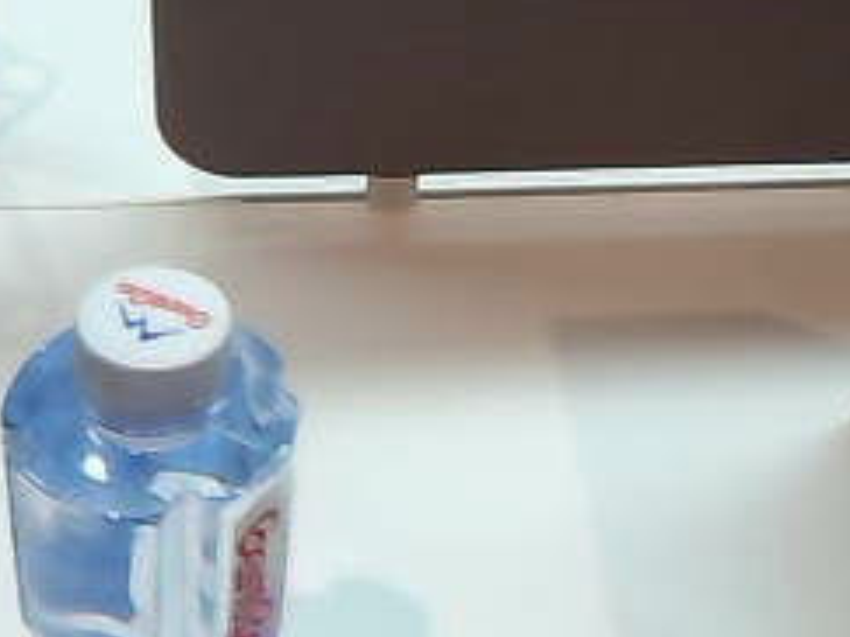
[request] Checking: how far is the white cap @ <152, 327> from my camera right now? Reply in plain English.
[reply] The distance between the lens and the white cap @ <152, 327> is 32.7 cm.
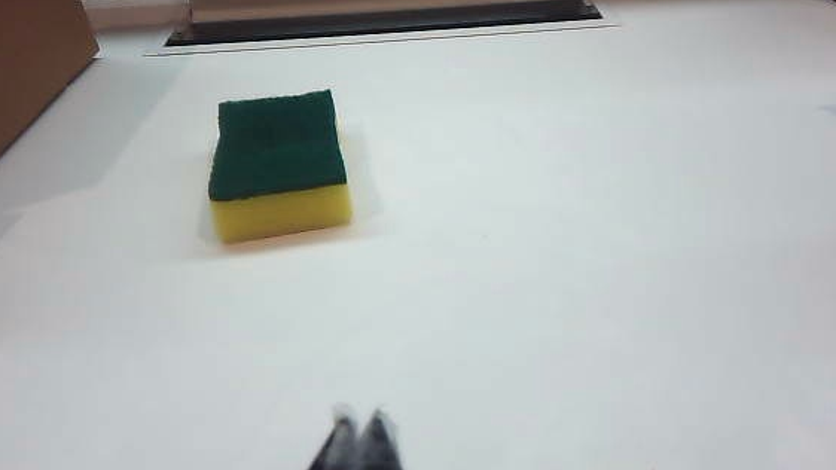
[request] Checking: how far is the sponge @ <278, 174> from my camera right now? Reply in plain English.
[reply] The distance between the lens and the sponge @ <278, 174> is 35.2 cm.
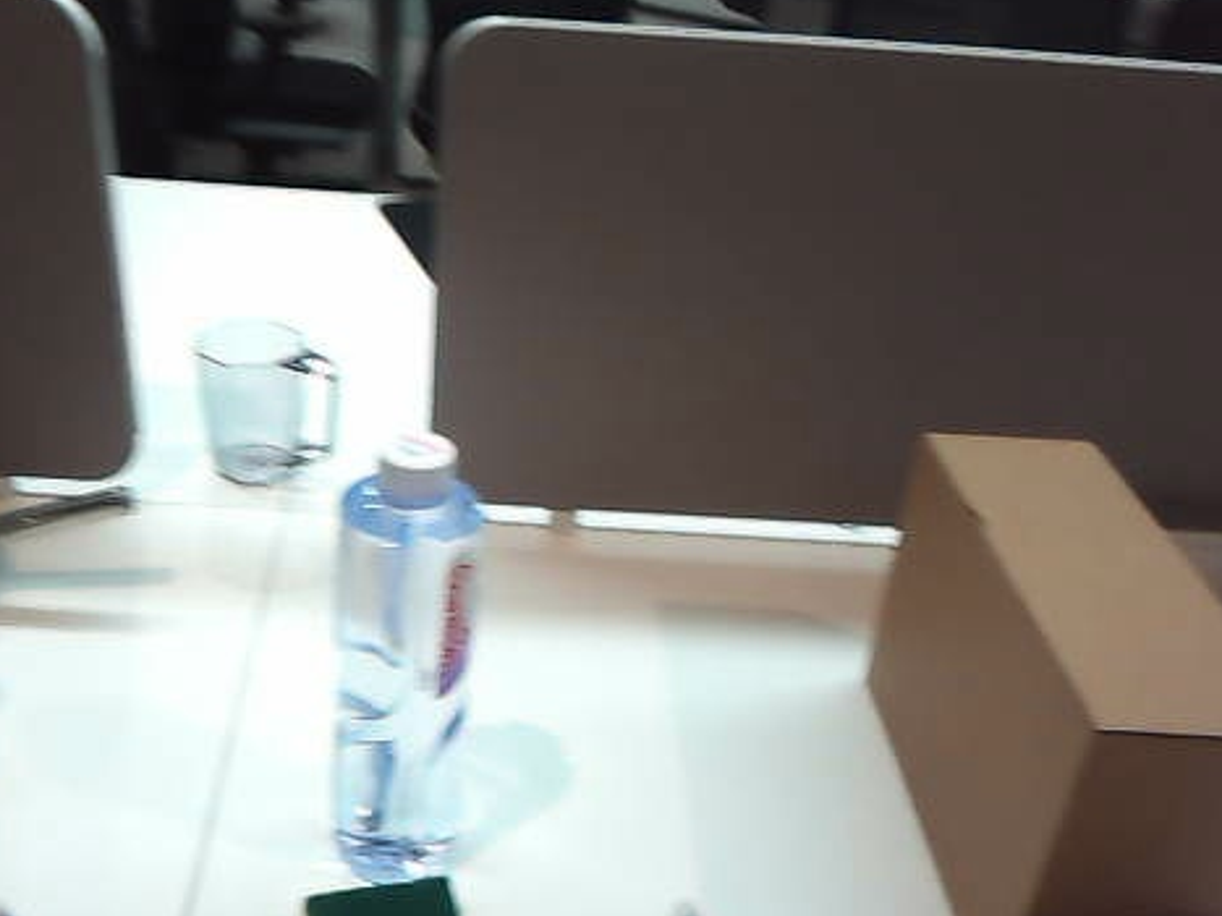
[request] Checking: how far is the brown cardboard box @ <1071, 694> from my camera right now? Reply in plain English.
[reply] The distance between the lens and the brown cardboard box @ <1071, 694> is 47.8 cm.
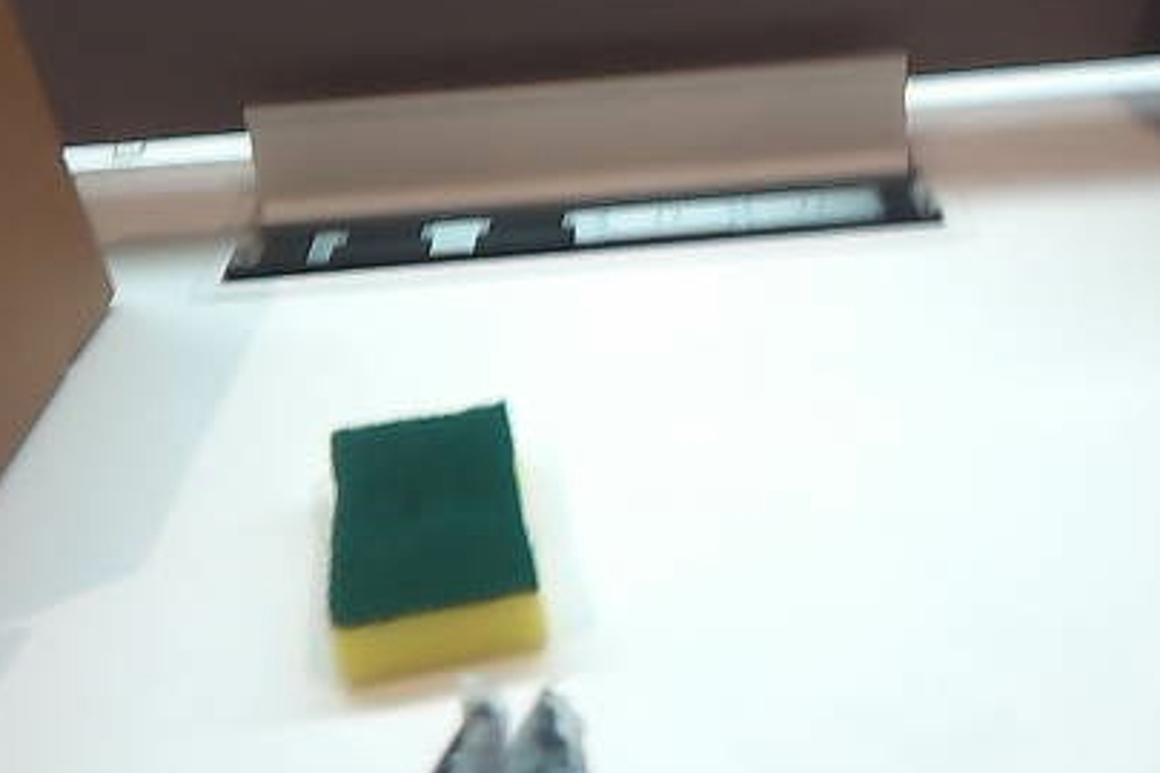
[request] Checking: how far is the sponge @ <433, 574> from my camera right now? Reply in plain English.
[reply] The distance between the lens and the sponge @ <433, 574> is 43.8 cm.
